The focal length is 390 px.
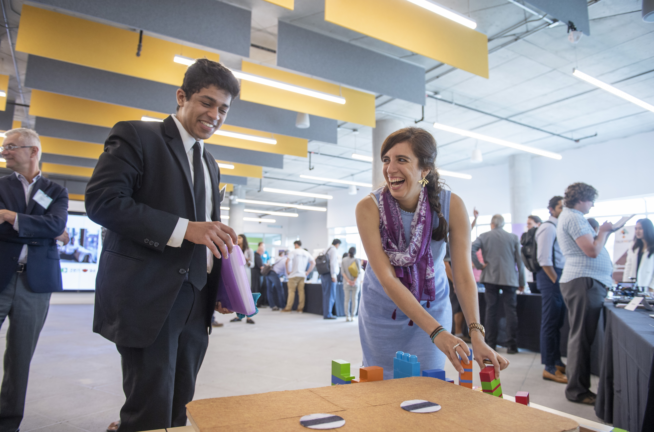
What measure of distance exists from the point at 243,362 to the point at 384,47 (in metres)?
4.96

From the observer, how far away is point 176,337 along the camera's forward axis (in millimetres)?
1044

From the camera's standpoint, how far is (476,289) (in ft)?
4.39

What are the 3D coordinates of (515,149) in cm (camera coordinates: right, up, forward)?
(496, 176, 1036)

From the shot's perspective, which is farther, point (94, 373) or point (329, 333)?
point (329, 333)

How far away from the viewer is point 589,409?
2572mm

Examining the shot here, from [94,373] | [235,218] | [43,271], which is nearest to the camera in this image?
[43,271]

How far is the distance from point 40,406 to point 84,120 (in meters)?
5.58

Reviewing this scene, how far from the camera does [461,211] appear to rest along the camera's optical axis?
1410 mm

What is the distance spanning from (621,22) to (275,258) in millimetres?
9509

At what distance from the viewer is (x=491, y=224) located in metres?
4.82

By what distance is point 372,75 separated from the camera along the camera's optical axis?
565 cm

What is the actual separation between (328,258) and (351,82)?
3299 mm

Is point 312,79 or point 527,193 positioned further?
point 527,193

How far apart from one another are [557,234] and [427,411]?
8.90 feet

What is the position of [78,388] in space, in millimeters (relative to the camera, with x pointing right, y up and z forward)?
(-1837, -1274, 2902)

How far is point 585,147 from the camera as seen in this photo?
390 inches

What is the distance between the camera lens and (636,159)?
896 cm

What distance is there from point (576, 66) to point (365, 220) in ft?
22.7

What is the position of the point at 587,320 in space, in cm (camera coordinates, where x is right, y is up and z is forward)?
(177, -71, 266)

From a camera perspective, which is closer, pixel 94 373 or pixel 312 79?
pixel 94 373

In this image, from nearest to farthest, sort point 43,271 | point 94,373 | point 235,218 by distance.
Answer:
point 43,271 → point 94,373 → point 235,218

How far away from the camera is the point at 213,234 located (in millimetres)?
983
